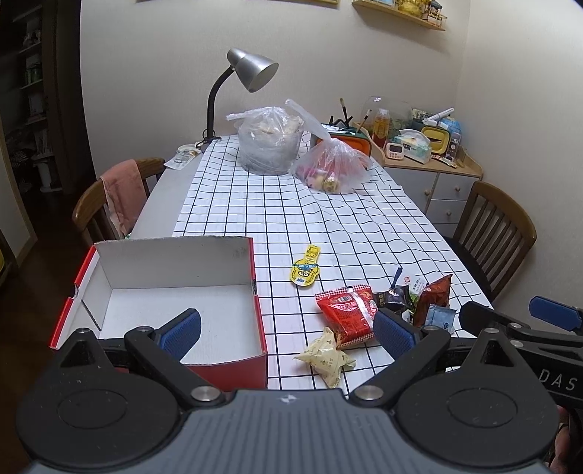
Which has the larger distance to the camera, the spot at pixel 135,353 or the spot at pixel 348,251?
a. the spot at pixel 348,251 b. the spot at pixel 135,353
-> a
Which one is less deep in the scene, the spot at pixel 327,290 or the spot at pixel 356,85?
a. the spot at pixel 356,85 b. the spot at pixel 327,290
-> b
Tell me how far into the scene the spot at pixel 132,149 sits, measured from the camera.
a. 0.624 m b. 0.364 m c. 1.069 m d. 0.213 m
-> c
What's the depth to the spot at pixel 419,73?
a. 0.492 m b. 1.072 m c. 2.339 m d. 0.225 m
-> b
